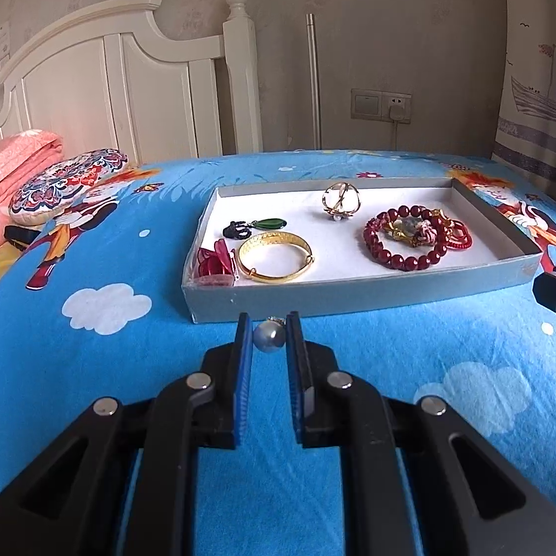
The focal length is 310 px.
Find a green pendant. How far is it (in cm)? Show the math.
Location: (266, 223)
Edges: (252, 225), (286, 223)
Size in pixels = sqrt((286 - 252)**2 + (225 - 223)**2) = 34 px
True size ~ 3.4 cm
Distance from the camera = focal length * true size / size in pixels = 310 * 3.4 / 34 = 31.0 cm
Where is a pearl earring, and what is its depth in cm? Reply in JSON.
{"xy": [268, 336], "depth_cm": 11.3}
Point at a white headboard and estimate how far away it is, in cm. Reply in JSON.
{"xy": [122, 85], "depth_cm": 83.6}
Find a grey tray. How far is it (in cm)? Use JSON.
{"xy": [370, 290], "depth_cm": 19.0}
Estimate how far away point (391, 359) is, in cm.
16.7
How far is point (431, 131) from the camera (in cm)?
76.2
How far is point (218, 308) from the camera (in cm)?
19.5
